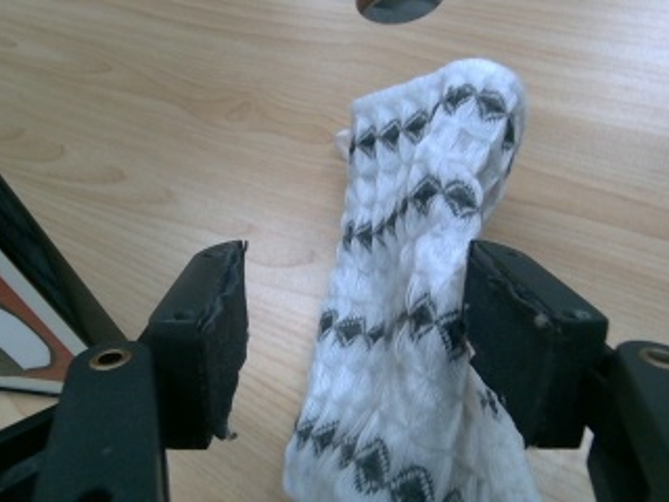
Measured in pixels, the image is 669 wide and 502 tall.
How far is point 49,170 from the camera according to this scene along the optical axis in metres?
0.245

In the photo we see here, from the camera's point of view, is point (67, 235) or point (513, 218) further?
point (67, 235)

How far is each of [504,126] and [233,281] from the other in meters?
0.075

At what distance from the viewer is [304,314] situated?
178 mm

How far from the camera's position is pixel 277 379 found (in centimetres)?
16.8

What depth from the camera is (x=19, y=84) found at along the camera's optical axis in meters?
0.289

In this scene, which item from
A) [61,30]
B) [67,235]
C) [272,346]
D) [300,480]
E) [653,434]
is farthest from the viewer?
[61,30]

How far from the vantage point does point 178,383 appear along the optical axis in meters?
0.069

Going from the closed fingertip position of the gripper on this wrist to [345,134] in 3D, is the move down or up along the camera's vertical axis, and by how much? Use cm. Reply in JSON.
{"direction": "up", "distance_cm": 5.9}

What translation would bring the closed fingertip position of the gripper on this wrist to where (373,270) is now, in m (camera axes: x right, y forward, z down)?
(0.008, 0.044, 0.000)

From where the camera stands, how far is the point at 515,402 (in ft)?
0.257

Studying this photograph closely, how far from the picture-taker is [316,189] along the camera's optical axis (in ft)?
0.669

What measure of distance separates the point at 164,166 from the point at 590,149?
0.195 meters

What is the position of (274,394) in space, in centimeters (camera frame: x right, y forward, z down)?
(-2.2, 16.6, 5.3)

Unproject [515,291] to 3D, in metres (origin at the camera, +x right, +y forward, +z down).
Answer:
(0.031, 0.078, 0.007)

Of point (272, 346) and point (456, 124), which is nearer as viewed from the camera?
point (456, 124)

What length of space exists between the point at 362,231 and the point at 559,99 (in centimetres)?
11.0

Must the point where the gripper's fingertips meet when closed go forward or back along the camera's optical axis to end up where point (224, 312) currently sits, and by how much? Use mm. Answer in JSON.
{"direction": "back", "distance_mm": 34}

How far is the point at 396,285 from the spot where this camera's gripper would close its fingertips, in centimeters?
1.8

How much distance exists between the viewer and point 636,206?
172 mm

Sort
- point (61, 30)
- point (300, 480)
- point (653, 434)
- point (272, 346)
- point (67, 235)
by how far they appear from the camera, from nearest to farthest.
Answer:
point (653, 434) < point (300, 480) < point (272, 346) < point (67, 235) < point (61, 30)

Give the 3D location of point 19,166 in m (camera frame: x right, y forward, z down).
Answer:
(-0.180, 0.252, -0.048)

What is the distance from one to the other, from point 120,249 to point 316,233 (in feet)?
0.312

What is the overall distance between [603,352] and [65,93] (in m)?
0.312

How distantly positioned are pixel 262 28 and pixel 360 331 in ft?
0.660

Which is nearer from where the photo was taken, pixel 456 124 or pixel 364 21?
pixel 456 124

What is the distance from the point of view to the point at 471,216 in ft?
0.331
